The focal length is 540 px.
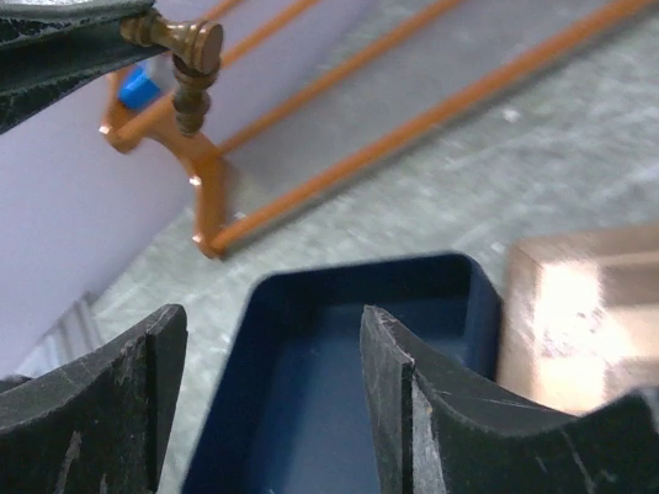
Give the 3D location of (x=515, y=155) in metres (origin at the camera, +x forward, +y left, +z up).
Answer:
(0.433, -0.146, 0.072)

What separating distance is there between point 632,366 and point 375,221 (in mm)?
245

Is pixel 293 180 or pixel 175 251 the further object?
pixel 175 251

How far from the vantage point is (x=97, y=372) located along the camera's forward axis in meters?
0.093

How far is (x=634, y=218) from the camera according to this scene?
1.146 feet

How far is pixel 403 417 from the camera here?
0.090 meters

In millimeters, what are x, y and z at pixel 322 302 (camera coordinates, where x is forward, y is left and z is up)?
(433, 7, -45)

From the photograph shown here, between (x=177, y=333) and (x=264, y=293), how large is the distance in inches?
10.87

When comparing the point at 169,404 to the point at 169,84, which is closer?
the point at 169,404

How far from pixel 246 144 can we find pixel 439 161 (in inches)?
11.32

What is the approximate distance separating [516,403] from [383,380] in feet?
0.098

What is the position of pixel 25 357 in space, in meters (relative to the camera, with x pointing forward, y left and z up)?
(0.677, 0.404, -0.147)

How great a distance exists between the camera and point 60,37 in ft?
0.567

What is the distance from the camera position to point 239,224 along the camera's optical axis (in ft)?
1.815

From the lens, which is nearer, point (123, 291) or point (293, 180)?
point (293, 180)

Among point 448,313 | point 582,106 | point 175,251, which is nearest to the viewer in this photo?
point 448,313

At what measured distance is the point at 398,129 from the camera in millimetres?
494

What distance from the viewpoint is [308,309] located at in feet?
1.450

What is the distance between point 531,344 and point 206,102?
22.4 centimetres

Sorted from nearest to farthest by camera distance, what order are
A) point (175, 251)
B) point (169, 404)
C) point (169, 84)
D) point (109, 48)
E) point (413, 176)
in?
1. point (169, 404)
2. point (109, 48)
3. point (413, 176)
4. point (169, 84)
5. point (175, 251)

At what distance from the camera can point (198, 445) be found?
1.160ft

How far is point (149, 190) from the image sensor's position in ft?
2.217

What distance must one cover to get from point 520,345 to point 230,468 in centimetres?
21.5
